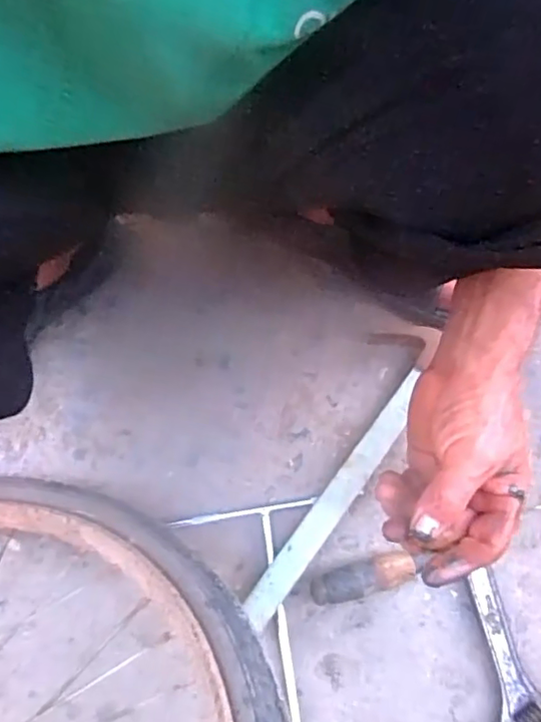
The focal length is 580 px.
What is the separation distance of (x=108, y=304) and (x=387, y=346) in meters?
0.29

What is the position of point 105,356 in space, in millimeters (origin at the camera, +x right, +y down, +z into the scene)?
(-168, -2, 598)

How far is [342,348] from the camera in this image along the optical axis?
595 mm

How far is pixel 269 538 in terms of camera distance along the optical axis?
52.8 centimetres

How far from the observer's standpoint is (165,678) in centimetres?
49.8

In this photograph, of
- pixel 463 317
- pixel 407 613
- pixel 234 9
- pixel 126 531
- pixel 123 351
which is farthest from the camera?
pixel 123 351

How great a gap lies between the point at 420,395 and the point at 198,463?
24.7 centimetres

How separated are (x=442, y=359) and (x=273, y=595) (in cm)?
25.6

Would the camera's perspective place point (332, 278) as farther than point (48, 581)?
Yes

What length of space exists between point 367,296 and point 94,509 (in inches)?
13.67

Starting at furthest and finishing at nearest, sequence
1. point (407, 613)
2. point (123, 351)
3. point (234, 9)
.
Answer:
point (123, 351), point (407, 613), point (234, 9)

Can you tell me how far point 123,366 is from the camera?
1.957ft

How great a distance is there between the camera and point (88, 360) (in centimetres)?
59.5

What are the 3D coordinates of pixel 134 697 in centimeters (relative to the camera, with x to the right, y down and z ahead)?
(-11.9, 29.8, 49.8)

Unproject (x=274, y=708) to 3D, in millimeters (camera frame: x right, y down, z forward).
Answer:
(2, 212, 343)

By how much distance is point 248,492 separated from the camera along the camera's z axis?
54.5 centimetres

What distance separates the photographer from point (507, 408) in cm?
35.8

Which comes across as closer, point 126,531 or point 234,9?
point 234,9

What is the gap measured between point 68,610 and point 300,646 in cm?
21.0

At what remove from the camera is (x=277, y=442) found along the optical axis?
559 mm

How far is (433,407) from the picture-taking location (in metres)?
0.38

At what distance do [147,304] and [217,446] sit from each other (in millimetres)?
170
